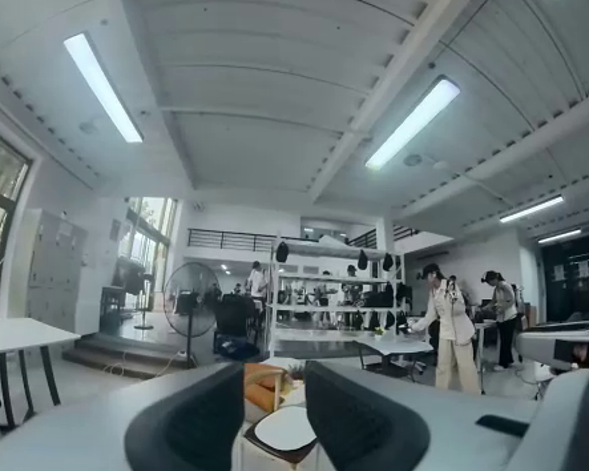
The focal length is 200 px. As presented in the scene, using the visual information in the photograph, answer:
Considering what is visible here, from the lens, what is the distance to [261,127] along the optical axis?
2266 millimetres

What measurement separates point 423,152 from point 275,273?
259.5 centimetres

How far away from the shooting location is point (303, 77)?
1.66 m

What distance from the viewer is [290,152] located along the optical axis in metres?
2.71

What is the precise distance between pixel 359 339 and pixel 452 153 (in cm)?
282.0

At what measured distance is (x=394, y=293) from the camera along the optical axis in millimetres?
2992

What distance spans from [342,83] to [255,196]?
90.13 inches

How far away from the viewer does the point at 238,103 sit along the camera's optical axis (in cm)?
192.3

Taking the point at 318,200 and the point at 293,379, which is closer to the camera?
the point at 293,379

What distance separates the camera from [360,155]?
2.69 meters

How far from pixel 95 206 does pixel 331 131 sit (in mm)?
4376

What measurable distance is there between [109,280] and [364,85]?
5.55m

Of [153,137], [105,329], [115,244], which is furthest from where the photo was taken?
[115,244]

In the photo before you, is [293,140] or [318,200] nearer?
[293,140]

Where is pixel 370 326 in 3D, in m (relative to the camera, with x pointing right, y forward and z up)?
(1.170, 2.780, -1.350)

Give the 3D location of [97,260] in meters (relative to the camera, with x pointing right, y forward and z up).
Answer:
(-3.943, 2.982, -0.379)

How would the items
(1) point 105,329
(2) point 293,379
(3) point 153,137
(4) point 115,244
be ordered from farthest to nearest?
(4) point 115,244 > (1) point 105,329 > (3) point 153,137 > (2) point 293,379

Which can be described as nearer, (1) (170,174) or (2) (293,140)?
(2) (293,140)

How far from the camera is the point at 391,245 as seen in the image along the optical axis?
390.7cm

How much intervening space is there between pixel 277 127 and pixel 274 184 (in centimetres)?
130.4

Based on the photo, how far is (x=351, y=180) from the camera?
10.775ft

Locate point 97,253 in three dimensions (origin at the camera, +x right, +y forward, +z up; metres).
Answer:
(-3.937, 2.993, -0.243)

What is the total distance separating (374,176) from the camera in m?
3.13
